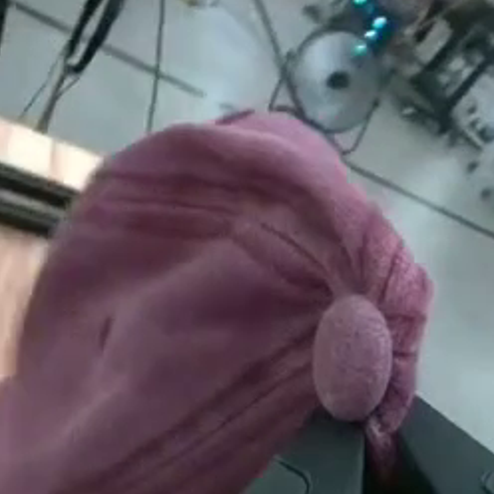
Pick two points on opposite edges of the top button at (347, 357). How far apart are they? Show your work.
Physical span ≈ 1.1 cm
Endpoints: (314, 355), (392, 361)
Span in pixels = √((392 - 314)² + (361 - 355)²) = 78 px
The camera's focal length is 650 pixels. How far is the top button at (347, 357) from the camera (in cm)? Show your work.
Distance = focal length × physical span / span in pixels = 650 × 1.1 / 78 = 9.2 cm
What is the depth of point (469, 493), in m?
0.07
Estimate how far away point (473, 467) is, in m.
0.07
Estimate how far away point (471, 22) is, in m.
4.45
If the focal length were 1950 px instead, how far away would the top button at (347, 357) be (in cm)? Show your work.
Distance = focal length × physical span / span in pixels = 1950 × 1.1 / 78 = 27.5 cm
